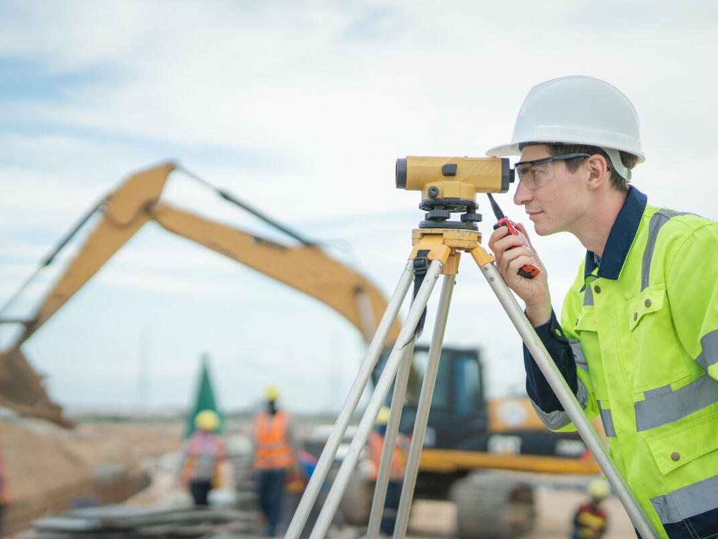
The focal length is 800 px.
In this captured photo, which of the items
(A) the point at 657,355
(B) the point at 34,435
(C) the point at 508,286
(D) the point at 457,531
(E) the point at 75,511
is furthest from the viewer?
(B) the point at 34,435

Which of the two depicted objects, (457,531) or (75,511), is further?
(457,531)

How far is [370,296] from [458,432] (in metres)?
2.79

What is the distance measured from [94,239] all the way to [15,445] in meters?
14.2

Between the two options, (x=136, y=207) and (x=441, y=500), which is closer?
(x=136, y=207)

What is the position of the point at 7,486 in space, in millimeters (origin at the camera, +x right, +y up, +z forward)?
(-7722, -4747, 17582)

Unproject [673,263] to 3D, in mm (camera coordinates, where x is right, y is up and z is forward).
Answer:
(698, 13, 1779)

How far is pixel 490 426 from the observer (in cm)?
1134

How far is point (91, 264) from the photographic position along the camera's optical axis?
9.49 m

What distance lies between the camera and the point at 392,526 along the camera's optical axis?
9.68 metres

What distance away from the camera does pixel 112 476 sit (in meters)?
16.5

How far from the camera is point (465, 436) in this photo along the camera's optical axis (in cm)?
1139

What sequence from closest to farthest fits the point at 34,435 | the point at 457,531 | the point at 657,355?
the point at 657,355 < the point at 457,531 < the point at 34,435

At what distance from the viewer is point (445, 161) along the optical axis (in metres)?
2.19

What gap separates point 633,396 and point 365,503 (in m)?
10.3

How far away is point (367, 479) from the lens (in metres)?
11.6

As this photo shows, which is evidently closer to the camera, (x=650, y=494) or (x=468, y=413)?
(x=650, y=494)

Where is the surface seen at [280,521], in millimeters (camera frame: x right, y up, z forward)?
(-958, -3067, 9750)

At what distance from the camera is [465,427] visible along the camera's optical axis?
37.3ft

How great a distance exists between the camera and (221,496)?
1213 cm

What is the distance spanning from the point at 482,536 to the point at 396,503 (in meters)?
2.01

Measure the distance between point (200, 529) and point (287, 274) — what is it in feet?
9.91

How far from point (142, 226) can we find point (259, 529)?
383 cm
